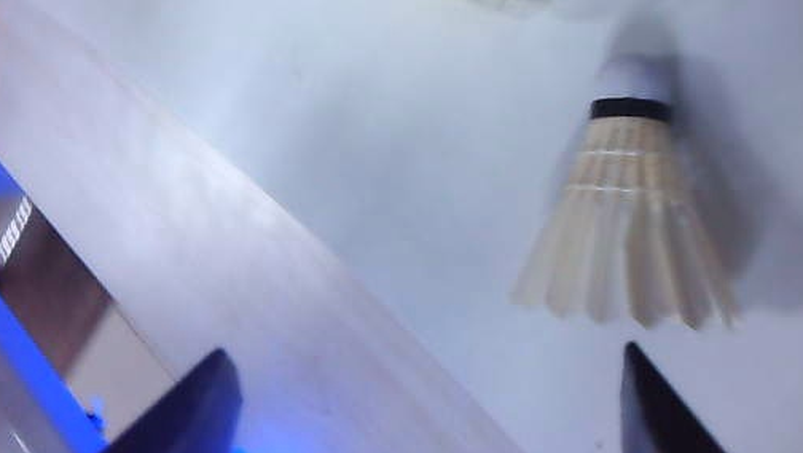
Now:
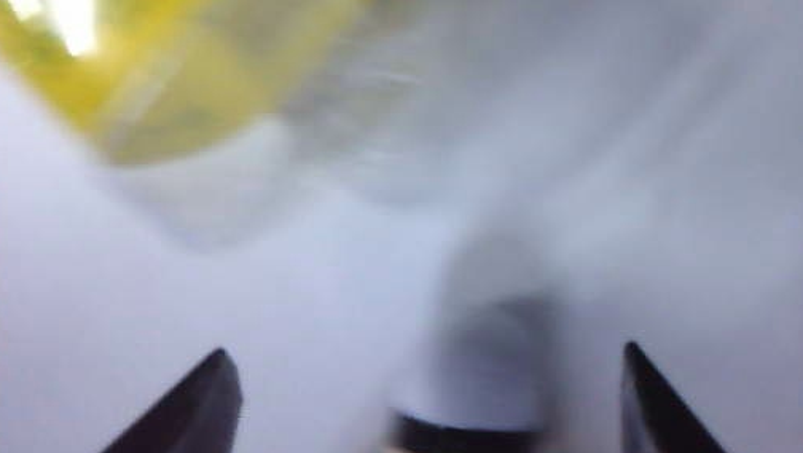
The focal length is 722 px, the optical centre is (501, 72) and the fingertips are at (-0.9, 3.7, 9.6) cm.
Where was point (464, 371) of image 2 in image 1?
[629, 71]
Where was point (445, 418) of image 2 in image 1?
[621, 94]
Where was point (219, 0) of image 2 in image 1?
out of view
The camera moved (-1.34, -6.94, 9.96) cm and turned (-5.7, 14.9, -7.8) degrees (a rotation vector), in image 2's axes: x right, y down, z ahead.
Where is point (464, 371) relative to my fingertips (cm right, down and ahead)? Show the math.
Match in image 1: (629, 71)
Lens distortion: small
Without the rotation = (629, 71) rotated by (5.7, -14.9, 7.8) degrees = (444, 4)
Disparity in y = 4 − 371 = -367 px
Pixels from centre = 4 − 72 = -68 px
Depth = (focal length × move down − pixels from centre × move ahead) / disparity = (722 × (-6.94) − (-68) × 9.96) / (-367) = (-5010.68 − (-677.28)) / (-367) = -4333.4 / (-367) = 11.8 cm
Right of the camera = (x − centre x) × depth / focal length = (464 − 501) × 11.8 / 722 = -0.6 cm
Down from the camera = (y − centre y) × depth / focal length = (371 − 72) × 11.8 / 722 = 4.9 cm
From the fingertips = (right, down, depth) − fingertips = (-0.6, 4.9, 11.8) − (-0.9, 3.7, 9.6) = (0.3, 1.2, 2.2) cm
If I closed now, would that point be between the fingertips? no
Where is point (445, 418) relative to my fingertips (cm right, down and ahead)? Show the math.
Match in image 1: (621, 94)
Lens distortion: small
Without the rotation = (621, 94) rotated by (5.7, -14.9, 7.8) degrees = (433, 25)
Disparity in y = 25 − 418 = -393 px
Pixels from centre = 25 − 72 = -47 px
Depth = (focal length × move down − pixels from centre × move ahead) / disparity = (722 × (-6.94) − (-47) × 9.96) / (-393) = (-5010.68 − (-468.12)) / (-393) = -4542.56 / (-393) = 11.6 cm
Right of the camera = (x − centre x) × depth / focal length = (445 − 501) × 11.6 / 722 = -0.9 cm
Down from the camera = (y − centre y) × depth / focal length = (418 − 72) × 11.6 / 722 = 5.6 cm
From the fingertips = (right, down, depth) − fingertips = (-0.9, 5.6, 11.6) − (-0.9, 3.7, 9.6) = (0.0, 1.9, 2.0) cm
If I closed now, would that point be between the fingertips? no
